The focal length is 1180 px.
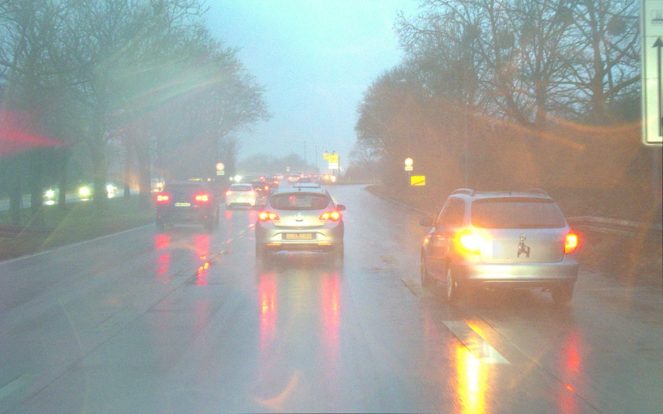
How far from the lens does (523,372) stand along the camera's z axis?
14197 mm

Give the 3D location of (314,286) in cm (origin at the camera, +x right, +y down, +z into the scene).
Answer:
(-29, 157, 2234)

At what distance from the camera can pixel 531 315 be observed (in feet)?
46.9

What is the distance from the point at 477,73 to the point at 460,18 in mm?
1043

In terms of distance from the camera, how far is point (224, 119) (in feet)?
70.8

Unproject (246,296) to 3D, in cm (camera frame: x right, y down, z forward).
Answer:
(-152, 170, 2168)

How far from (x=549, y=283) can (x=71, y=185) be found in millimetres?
10539

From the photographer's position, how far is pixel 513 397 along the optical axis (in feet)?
46.6

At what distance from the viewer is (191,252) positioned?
2162 centimetres

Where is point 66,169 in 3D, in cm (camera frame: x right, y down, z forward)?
(-480, -61, 2161)

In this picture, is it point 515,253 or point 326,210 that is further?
point 326,210

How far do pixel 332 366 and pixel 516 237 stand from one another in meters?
7.93

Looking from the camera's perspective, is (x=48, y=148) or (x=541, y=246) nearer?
(x=541, y=246)

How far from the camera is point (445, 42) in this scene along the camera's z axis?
70.9ft

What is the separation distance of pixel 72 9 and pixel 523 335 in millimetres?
11164

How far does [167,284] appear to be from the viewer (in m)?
21.7

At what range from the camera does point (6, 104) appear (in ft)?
70.4

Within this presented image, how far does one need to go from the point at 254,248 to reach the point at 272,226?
41.4 inches

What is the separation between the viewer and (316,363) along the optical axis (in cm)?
2155

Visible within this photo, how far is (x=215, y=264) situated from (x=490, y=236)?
8.47 meters
